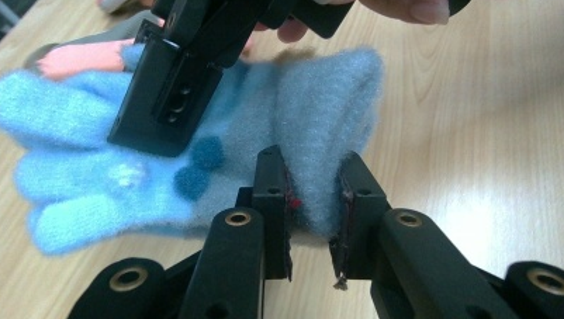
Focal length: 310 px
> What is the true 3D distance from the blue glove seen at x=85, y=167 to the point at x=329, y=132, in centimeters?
8.7 cm.
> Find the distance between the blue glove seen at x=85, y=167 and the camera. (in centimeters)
10.7 cm.
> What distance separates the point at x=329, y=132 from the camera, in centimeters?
8.9 cm.
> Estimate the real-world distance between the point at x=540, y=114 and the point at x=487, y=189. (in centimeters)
7.2 cm.
